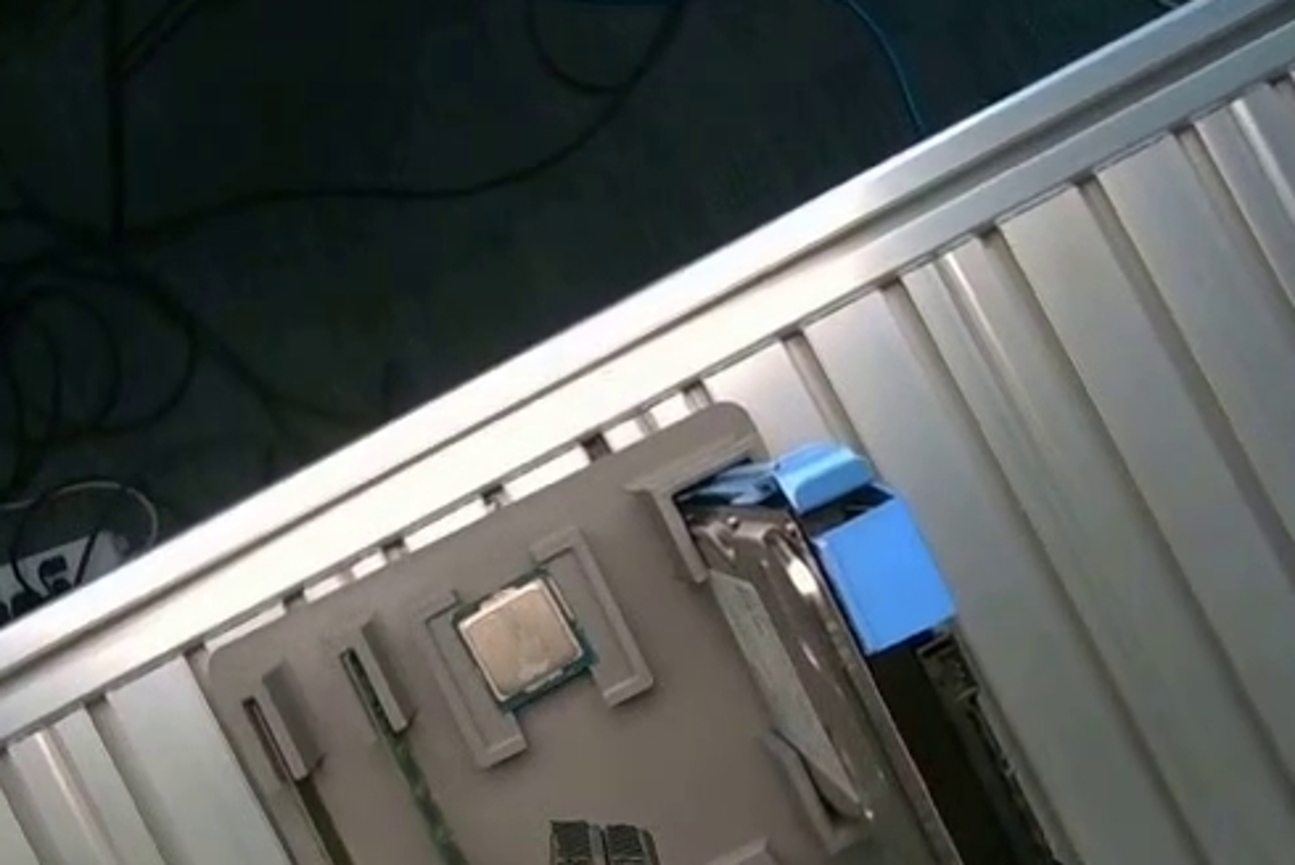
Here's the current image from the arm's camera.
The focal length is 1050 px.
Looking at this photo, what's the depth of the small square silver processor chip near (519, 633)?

The camera is 34.9 cm from the small square silver processor chip near (519, 633).

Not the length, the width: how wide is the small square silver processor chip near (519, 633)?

I'd say 3.4 cm.

